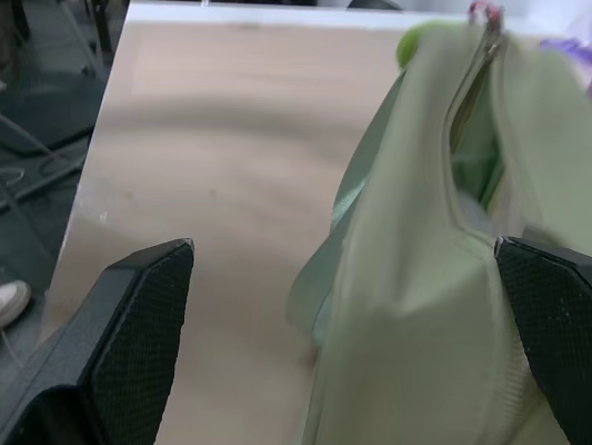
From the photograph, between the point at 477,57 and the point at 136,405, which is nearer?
the point at 136,405

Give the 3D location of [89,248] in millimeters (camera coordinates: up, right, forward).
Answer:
(-18, -141, 299)

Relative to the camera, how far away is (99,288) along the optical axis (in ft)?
0.239

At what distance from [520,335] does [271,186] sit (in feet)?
0.941

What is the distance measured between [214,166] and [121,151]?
3.43 inches

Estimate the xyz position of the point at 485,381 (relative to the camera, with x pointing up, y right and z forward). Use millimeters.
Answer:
(-36, 43, 98)

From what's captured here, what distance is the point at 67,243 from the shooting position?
11.81 inches

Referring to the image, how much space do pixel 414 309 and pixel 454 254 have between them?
0.65 inches

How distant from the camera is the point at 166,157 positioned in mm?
388

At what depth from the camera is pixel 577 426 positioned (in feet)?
0.240

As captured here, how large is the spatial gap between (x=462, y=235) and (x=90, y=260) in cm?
25.7

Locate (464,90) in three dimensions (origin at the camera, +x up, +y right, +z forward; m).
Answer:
(0.046, 0.059, 0.149)

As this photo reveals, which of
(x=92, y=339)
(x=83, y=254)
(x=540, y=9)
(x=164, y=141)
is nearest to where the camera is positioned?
(x=92, y=339)

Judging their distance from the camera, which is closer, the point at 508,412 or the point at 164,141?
the point at 508,412

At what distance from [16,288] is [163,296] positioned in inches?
46.94

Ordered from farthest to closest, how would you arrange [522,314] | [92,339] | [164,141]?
[164,141]
[522,314]
[92,339]

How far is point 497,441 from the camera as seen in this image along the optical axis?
0.096 meters

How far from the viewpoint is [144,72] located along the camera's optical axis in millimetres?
521

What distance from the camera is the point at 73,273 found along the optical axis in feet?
0.922

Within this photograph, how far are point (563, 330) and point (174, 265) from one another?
7.5 centimetres

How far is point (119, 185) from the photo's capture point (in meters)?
0.354

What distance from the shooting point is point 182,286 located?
3.78 inches

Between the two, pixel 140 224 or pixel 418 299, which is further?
pixel 140 224
